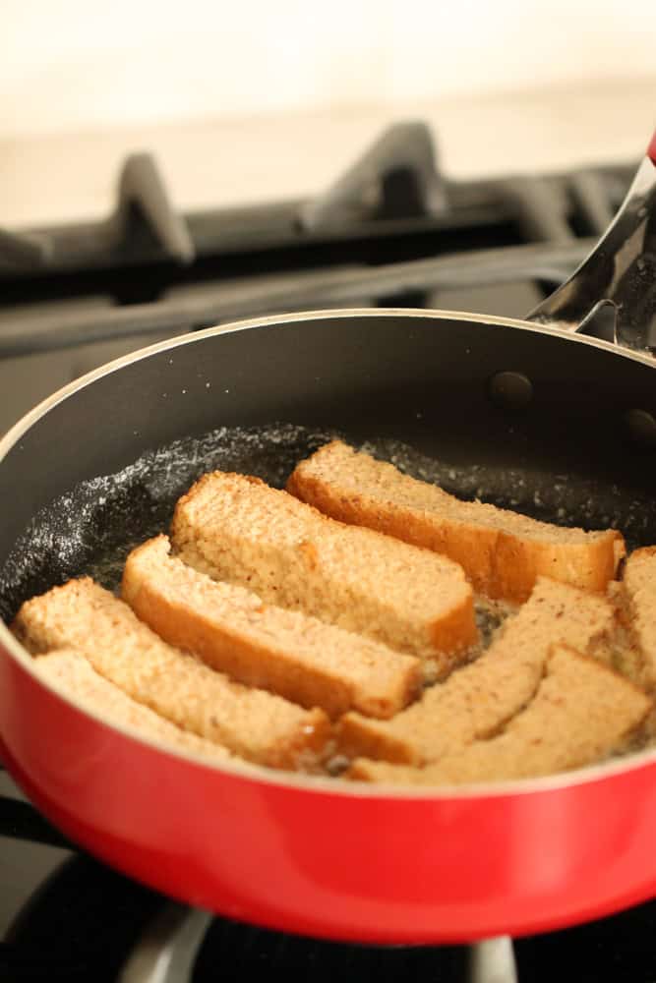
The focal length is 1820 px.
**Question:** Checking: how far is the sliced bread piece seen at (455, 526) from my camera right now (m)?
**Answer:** ~0.567 metres.

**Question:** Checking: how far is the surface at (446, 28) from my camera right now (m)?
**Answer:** ~0.809 metres.

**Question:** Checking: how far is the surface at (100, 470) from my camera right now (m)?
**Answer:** ~0.576 metres.

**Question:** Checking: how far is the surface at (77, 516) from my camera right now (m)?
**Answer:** ~0.571 metres.

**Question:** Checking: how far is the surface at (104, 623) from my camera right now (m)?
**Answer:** ~0.518 metres.

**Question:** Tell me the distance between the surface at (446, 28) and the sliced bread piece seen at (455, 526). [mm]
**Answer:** ~325 millimetres.

